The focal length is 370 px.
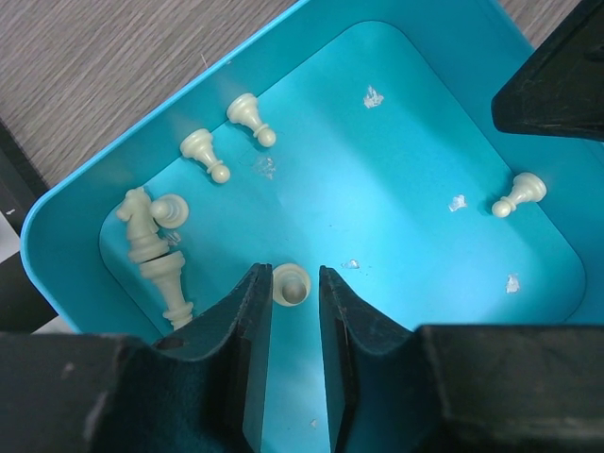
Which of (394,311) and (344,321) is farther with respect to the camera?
(394,311)

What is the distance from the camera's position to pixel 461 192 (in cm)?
18.5

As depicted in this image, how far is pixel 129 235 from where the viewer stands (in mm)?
157

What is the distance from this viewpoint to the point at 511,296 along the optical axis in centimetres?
18.5

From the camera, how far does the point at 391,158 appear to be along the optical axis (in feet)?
0.60

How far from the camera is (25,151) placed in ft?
0.56

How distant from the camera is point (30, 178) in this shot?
0.16m

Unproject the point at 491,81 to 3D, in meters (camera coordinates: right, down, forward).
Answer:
(0.081, -0.063, 0.158)

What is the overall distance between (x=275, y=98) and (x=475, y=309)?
143 mm

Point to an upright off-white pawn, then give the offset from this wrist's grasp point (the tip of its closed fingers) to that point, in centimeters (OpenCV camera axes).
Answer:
[291, 288], offset (-0.2, 1.0, 2.4)

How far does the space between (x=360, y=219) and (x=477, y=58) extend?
0.09 meters

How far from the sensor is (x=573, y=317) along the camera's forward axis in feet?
0.61

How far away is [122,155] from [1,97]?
0.315ft

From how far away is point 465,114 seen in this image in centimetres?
18.6

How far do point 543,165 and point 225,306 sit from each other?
0.509 ft

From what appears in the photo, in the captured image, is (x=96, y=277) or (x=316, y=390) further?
(x=316, y=390)

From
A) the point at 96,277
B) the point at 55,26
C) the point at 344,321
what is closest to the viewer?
the point at 344,321

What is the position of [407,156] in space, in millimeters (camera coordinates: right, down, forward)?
(52, -36, 183)
